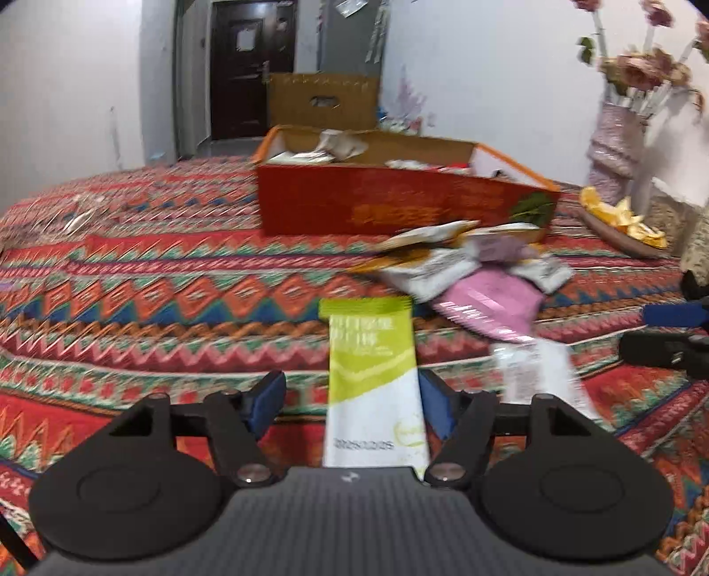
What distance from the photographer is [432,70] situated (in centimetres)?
153.3

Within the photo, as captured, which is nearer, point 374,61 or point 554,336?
point 554,336

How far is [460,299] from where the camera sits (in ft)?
0.694

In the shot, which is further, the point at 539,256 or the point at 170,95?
the point at 170,95

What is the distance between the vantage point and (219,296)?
0.725 ft

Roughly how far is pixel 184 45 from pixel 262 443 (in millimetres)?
4036

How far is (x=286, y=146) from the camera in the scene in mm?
443

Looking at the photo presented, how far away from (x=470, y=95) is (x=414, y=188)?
1.332 m

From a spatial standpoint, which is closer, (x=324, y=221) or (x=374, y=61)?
(x=324, y=221)

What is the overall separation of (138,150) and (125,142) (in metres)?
0.148

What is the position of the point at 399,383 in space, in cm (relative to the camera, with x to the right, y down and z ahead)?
(2.3, 4.3, 15.7)

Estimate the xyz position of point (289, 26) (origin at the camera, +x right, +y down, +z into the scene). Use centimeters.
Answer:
(-82.1, -348.6, 318.6)

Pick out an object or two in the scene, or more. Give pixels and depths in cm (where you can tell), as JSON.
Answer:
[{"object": "clear wrapper", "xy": [536, 372]}, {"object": "open red box", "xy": [399, 208], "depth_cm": 29.5}, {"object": "cardboard box", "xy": [324, 102], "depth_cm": 101.0}, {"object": "green-and-white snack packet", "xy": [372, 381], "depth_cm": 15.9}]

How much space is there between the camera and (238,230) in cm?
30.1

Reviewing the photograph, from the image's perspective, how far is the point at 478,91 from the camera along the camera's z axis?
116.7 cm

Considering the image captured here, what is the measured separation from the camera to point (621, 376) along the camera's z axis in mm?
180

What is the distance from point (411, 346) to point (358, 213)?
158 mm

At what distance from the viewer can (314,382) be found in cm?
17.0
